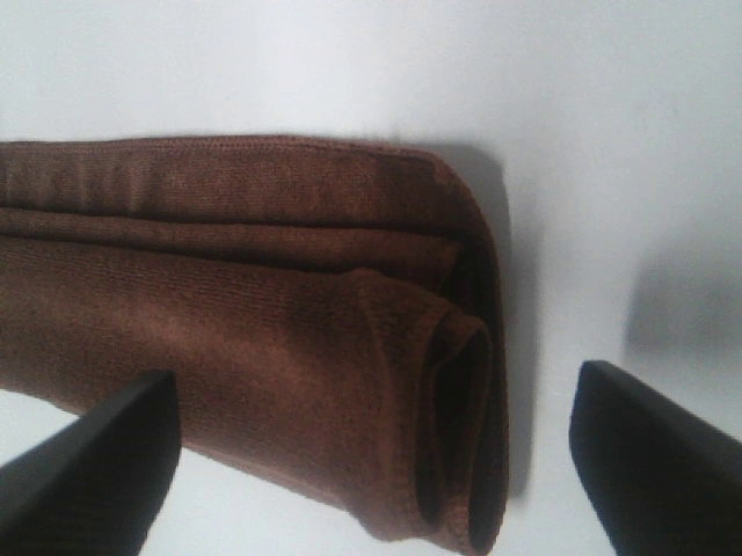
how far do I still have to push forward to be even with the towel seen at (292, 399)
I need it in centimeters.
~1.7 centimeters
Should you shift left or right to be lined up with the towel?
Left
